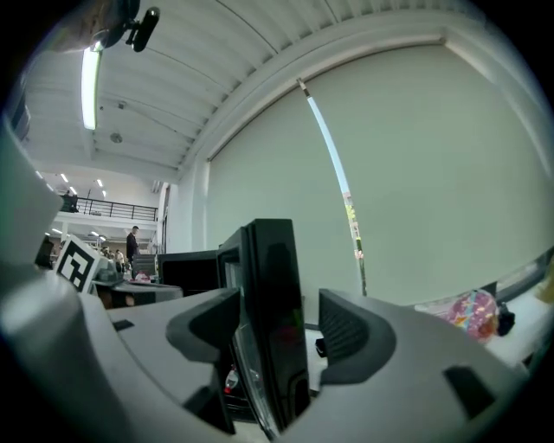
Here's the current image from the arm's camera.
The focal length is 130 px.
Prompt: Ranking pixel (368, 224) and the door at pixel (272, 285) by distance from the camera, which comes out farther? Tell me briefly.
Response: Probably pixel (368, 224).

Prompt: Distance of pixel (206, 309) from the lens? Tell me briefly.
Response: About 2.5 inches.

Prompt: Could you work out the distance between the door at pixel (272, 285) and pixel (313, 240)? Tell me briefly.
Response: roughly 29.6 inches

